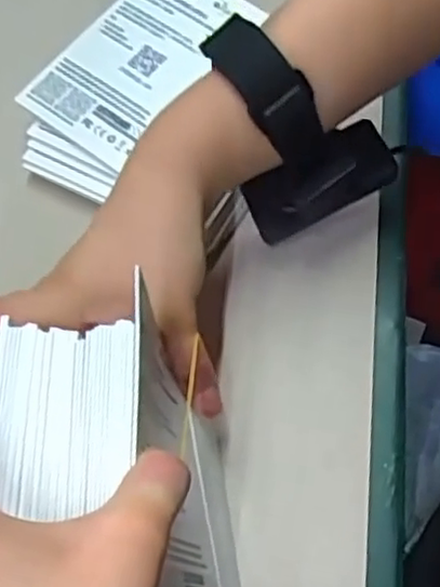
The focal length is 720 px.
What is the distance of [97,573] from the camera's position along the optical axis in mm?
175

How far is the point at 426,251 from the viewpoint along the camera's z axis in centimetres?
91.3

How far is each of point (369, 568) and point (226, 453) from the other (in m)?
0.08

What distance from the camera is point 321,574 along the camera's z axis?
0.29 m

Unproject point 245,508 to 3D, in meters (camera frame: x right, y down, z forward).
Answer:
(0.012, 0.095, 0.306)

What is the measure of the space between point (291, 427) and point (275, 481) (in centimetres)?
2.5

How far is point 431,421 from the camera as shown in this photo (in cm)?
44.7

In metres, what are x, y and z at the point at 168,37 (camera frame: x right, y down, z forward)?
(-0.025, -0.132, 0.410)

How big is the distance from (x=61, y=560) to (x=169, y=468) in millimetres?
42

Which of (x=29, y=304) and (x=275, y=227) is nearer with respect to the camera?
(x=29, y=304)

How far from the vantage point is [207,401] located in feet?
1.00

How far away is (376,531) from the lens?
29.9cm

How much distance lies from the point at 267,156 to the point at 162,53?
0.420 ft

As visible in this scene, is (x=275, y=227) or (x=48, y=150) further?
(x=48, y=150)

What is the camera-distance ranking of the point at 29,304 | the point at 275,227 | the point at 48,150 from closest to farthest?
the point at 29,304 → the point at 275,227 → the point at 48,150

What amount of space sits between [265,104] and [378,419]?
14.4 centimetres

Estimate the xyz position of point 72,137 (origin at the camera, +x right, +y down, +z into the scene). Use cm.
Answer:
(-7.3, -7.7, 39.4)

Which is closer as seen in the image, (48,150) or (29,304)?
(29,304)

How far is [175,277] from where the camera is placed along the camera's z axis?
29.1cm

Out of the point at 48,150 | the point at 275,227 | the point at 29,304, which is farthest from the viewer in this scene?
the point at 48,150

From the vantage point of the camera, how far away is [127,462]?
0.21 metres

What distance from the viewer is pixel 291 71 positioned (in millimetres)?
292

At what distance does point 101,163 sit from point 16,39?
211 mm
